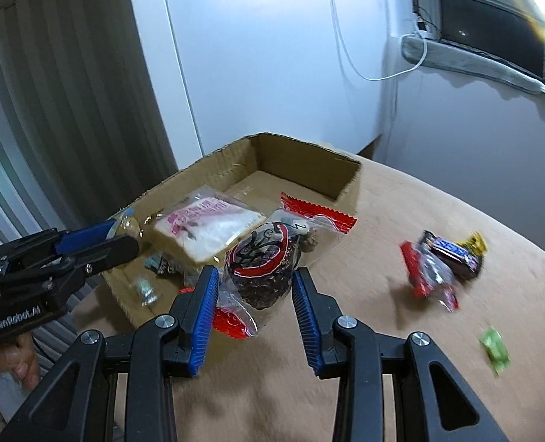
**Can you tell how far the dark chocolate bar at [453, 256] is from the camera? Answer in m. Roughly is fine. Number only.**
0.21

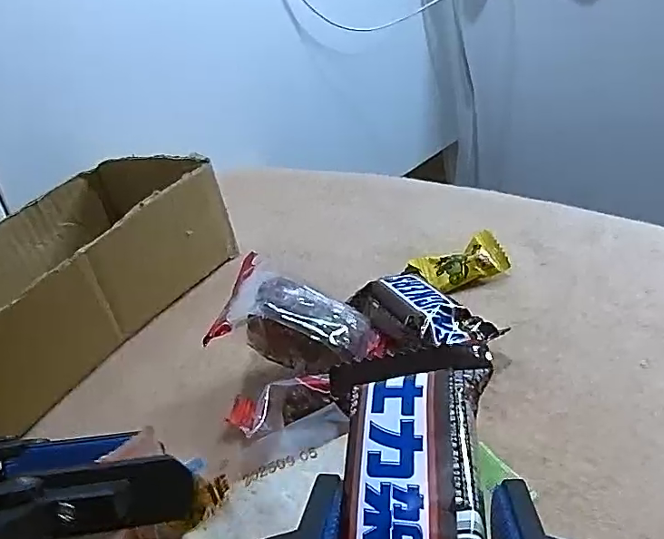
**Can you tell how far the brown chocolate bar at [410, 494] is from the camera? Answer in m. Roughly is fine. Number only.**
0.10

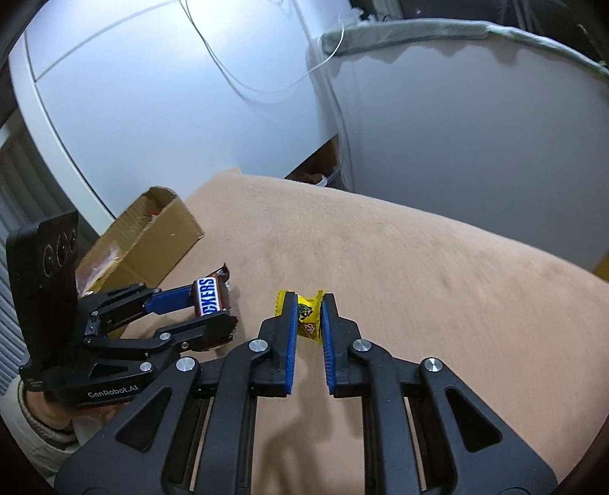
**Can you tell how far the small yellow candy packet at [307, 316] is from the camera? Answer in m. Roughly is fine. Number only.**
0.12

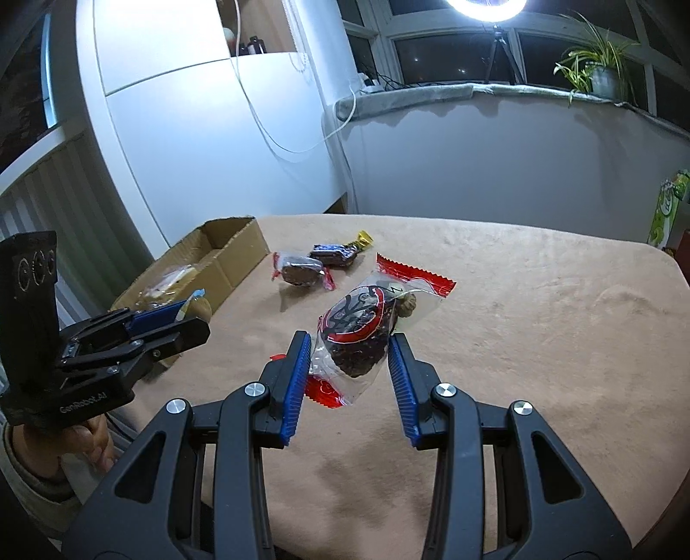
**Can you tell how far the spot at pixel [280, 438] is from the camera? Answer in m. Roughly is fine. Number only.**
0.06

